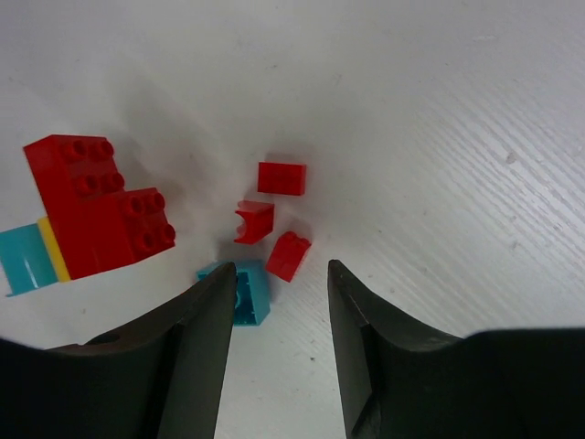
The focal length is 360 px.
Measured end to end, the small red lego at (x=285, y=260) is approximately 2.3 cm.
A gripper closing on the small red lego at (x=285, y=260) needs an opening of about 1.6 cm.
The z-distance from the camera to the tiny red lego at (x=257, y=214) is 17.4 cm.
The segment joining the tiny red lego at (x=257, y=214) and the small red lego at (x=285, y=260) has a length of 2.9 cm.
